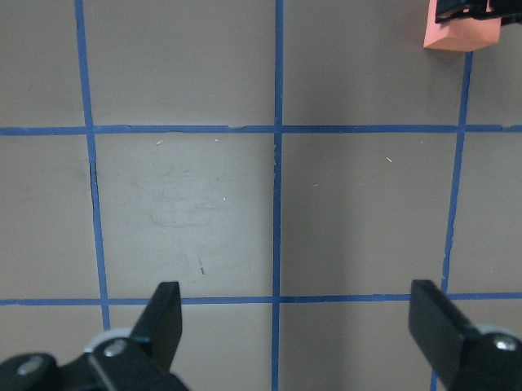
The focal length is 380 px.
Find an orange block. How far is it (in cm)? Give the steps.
Location: (465, 34)
Edge pixels: (427, 23), (499, 33)
Span in the image = sqrt((499 - 427)**2 + (33 - 23)**2) = 73 px
Real span ~ 8.0 cm
Distance = focal length * real span / span in the image = 380 * 8.0 / 73 = 41.6 cm
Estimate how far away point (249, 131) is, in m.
0.490
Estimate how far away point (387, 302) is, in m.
0.545
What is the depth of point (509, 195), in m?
0.518
